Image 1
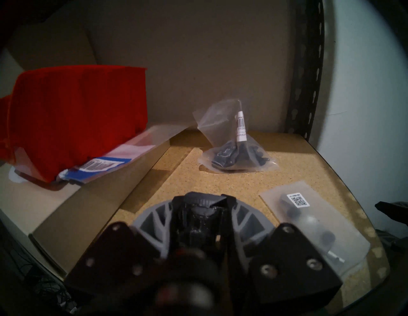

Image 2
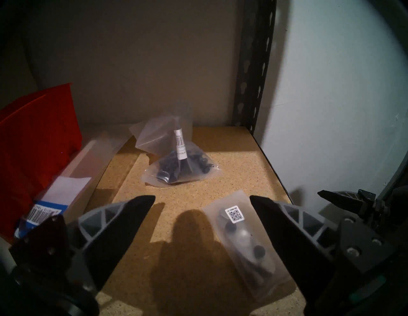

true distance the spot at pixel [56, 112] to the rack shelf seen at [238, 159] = 22.6 cm
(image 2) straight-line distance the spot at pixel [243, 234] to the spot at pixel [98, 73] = 33.9 cm
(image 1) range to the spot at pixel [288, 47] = 24.1 cm
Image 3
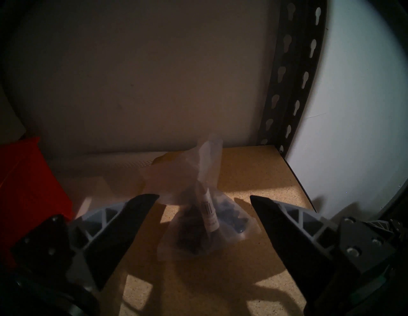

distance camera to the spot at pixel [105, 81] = 18.8 cm
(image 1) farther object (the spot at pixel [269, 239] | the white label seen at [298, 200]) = the white label seen at [298, 200]
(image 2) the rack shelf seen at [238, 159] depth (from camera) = 23.1 cm
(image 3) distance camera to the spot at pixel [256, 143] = 26.3 cm
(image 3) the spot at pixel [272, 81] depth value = 19.3 cm
